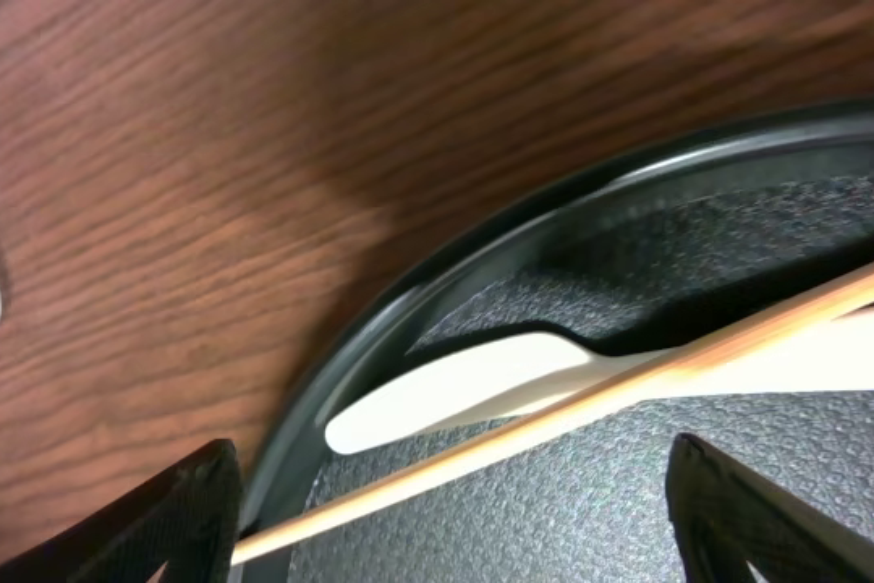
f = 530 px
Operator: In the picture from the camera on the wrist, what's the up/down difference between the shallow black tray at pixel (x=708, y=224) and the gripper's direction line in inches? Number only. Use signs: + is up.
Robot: 1.3
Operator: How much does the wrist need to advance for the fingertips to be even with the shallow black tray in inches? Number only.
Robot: 2.1
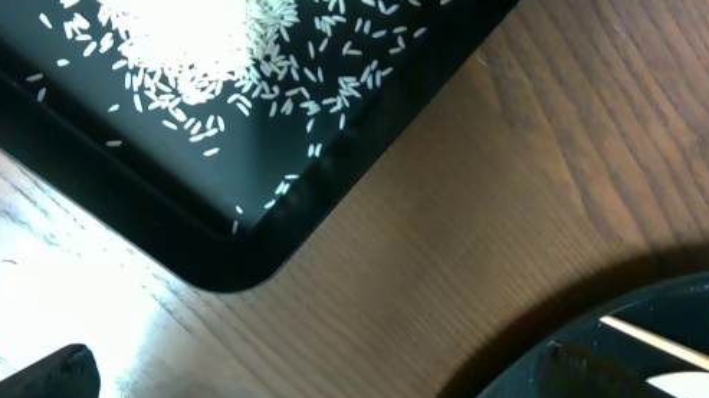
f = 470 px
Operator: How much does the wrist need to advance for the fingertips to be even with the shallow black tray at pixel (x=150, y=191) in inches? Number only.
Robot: 4.4
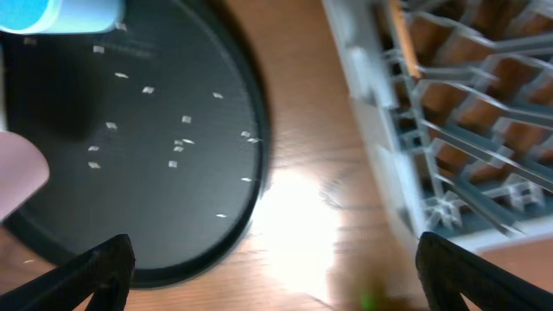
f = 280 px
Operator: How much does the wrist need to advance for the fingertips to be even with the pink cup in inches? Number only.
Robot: 5.3
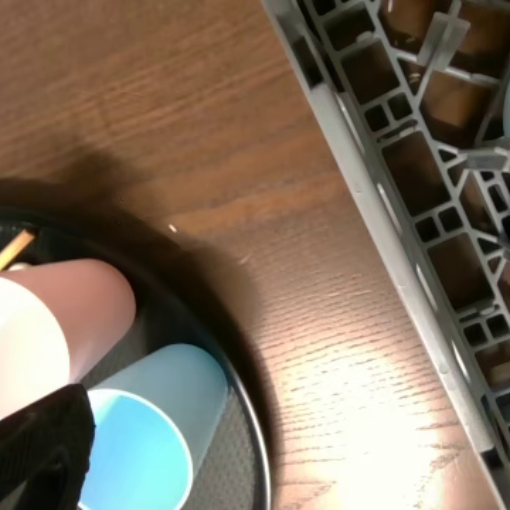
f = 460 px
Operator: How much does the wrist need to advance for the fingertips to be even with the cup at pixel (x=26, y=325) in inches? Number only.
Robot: 4.6
